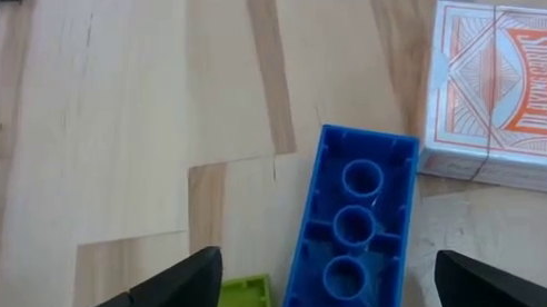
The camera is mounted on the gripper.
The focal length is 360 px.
**Question:** Cutting the print down the middle and keeping only the right piece, would you still have most of the red-backed playing card box @ (546, 100)?
[a] yes
[b] no
**Answer:** [a] yes

**Question:** Does the part of the red-backed playing card box @ (546, 100) lie within pixel columns width / 2 to width?
[a] yes
[b] no
**Answer:** [a] yes

